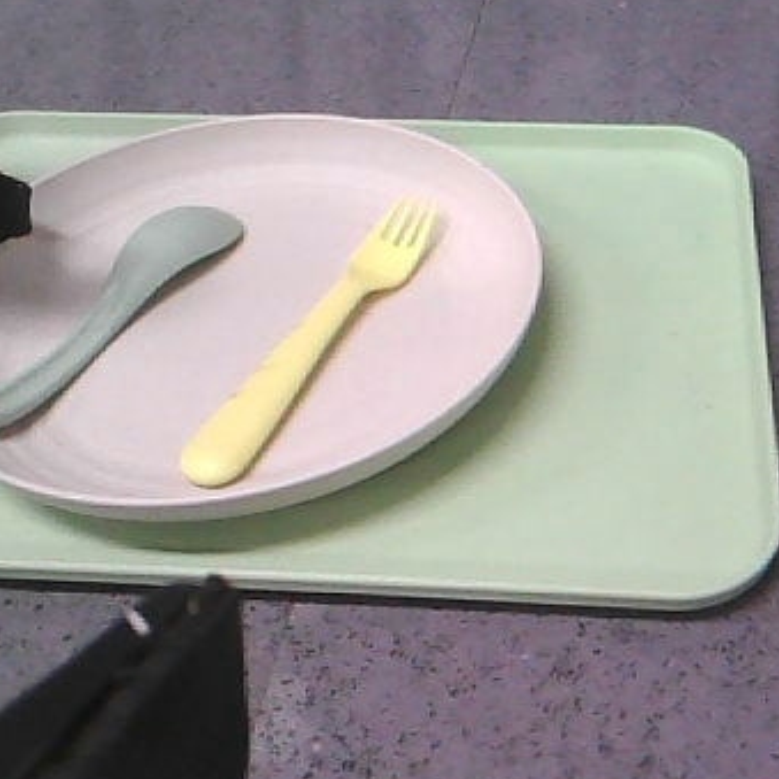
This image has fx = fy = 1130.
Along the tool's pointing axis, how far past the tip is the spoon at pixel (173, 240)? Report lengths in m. 0.340 m
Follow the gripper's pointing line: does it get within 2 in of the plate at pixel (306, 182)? no
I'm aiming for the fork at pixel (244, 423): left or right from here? left
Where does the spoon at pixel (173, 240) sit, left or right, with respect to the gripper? left
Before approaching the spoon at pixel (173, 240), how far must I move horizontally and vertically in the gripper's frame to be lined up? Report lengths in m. left 0.153 m; down 0.049 m
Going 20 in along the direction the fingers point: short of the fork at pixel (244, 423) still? no
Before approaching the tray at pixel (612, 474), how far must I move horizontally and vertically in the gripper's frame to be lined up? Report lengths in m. right 0.019 m; down 0.101 m
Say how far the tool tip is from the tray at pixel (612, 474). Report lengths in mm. 260 mm
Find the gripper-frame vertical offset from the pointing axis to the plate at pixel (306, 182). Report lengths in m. down 0.036 m
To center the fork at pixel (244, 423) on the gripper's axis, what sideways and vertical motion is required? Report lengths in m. left 0.106 m; down 0.089 m
